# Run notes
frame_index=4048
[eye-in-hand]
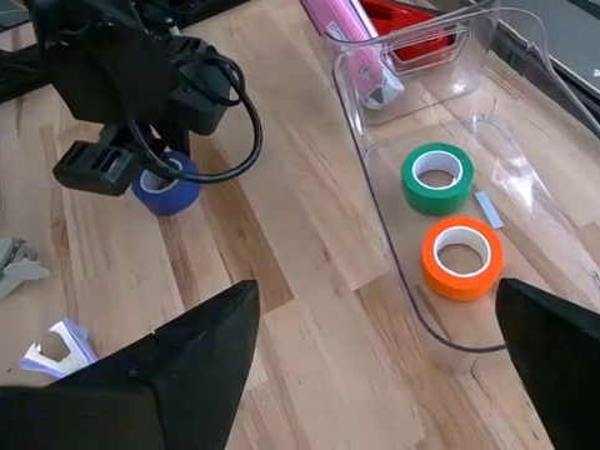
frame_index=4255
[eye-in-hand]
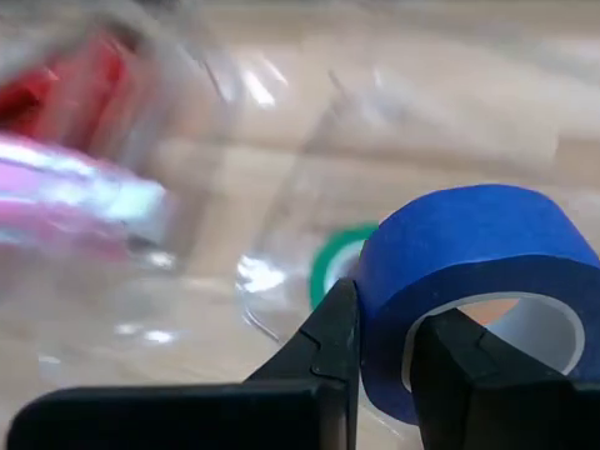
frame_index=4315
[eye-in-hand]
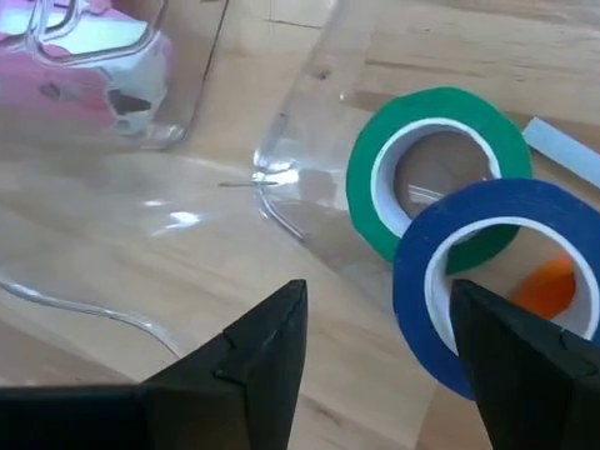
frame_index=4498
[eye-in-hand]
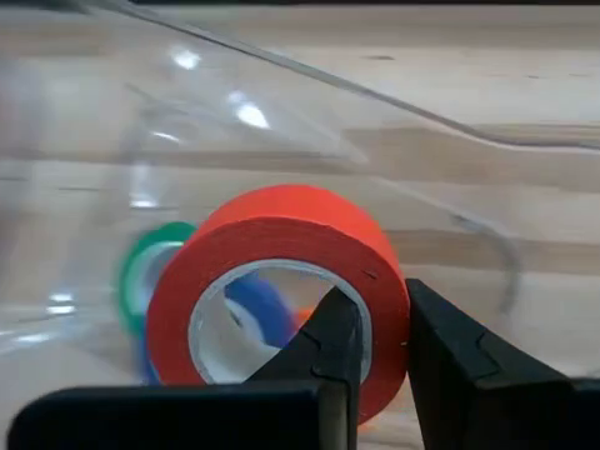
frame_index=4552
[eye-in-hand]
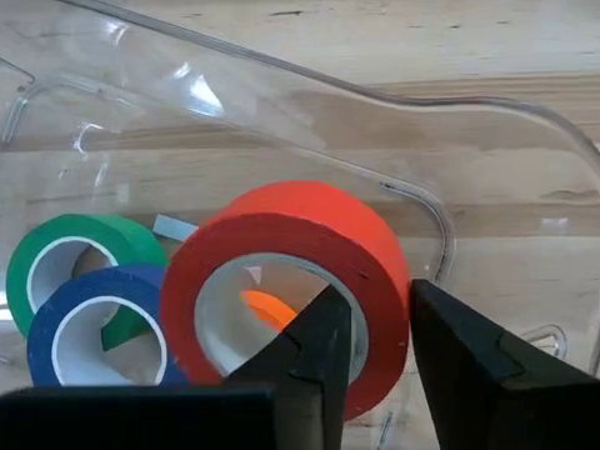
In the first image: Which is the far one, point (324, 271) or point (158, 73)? point (324, 271)
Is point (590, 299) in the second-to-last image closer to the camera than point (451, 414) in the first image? Yes
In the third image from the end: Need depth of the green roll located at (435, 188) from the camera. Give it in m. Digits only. 0.155
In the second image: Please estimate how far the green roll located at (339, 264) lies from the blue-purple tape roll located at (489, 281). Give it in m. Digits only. 0.118
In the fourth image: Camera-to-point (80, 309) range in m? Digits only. 0.242
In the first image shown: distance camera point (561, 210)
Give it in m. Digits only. 0.320
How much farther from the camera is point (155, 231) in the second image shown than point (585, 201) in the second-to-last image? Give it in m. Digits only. 0.053
